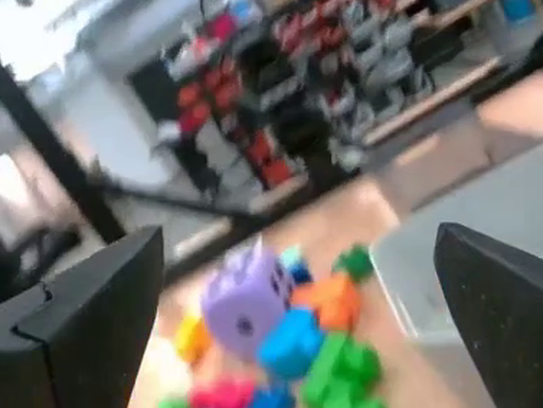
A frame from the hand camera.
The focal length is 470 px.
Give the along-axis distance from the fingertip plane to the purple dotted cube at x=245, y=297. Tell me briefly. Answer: Approx. 277 mm.
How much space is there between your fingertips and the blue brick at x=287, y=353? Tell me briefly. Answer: The blue brick at x=287, y=353 is 319 mm away.
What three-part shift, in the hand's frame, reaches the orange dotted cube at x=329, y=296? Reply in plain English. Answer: 58 mm to the right, 210 mm down and 265 mm forward from the fingertips.
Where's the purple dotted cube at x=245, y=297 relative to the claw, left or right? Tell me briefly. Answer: The answer is left.
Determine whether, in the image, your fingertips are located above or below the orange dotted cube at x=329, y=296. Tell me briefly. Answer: In the image, the fingertips are above the orange dotted cube at x=329, y=296.
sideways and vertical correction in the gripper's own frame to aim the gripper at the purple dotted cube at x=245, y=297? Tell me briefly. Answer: You'd move 19 mm to the left and 220 mm down.
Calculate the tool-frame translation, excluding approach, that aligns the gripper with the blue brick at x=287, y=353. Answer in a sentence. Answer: The gripper should go 17 mm to the right and 234 mm down.
